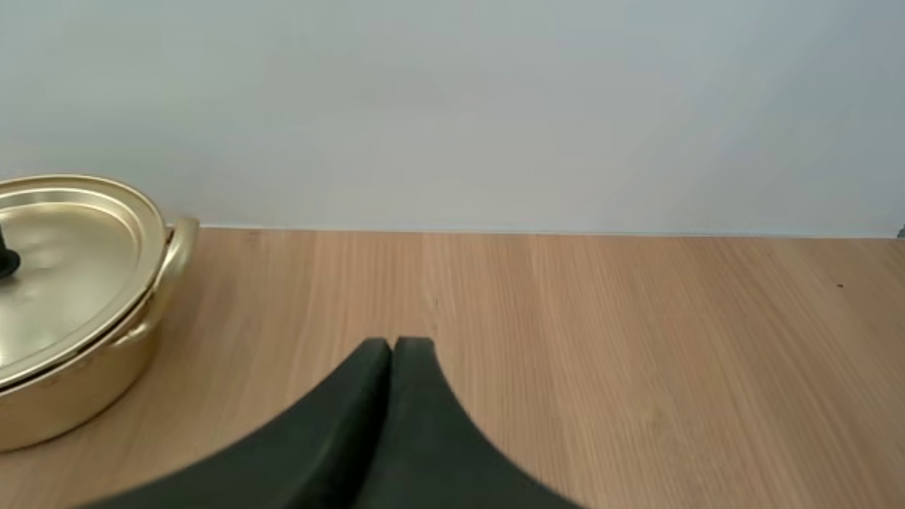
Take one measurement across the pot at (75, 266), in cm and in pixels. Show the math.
Actual size ~ 14.8 cm
Edge pixels: (80, 176), (80, 424)
Size in the image = 424 - 176 = 248 px
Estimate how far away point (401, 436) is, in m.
0.077
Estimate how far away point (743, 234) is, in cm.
50.4
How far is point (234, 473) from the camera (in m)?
0.061
